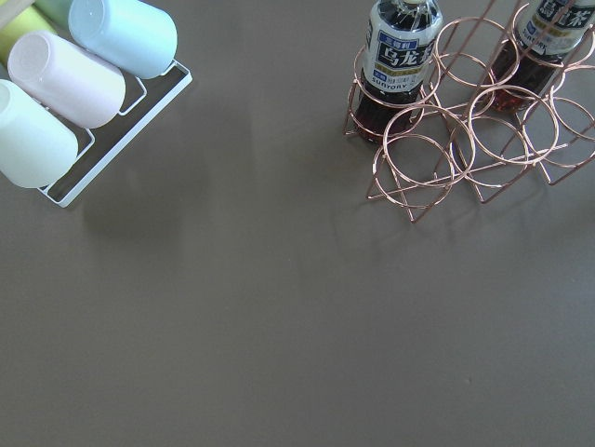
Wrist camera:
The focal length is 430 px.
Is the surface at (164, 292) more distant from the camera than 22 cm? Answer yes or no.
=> Yes.
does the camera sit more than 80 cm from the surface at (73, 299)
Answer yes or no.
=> No.
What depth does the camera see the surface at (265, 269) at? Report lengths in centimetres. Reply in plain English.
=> From the lens, the surface at (265, 269) is about 49.5 cm away.
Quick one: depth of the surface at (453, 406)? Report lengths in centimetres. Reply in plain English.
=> Measured from the camera, the surface at (453, 406) is 45.1 cm away.
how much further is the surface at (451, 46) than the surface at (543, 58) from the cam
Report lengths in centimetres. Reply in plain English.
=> Depth-wise, the surface at (451, 46) exceeds the surface at (543, 58) by 13.9 cm.
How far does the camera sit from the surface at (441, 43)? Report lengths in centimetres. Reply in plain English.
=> The image puts the surface at (441, 43) at a depth of 58.9 cm.
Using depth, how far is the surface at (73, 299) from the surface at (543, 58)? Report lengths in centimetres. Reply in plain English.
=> The straight-line distance between the surface at (73, 299) and the surface at (543, 58) is 57.0 cm.
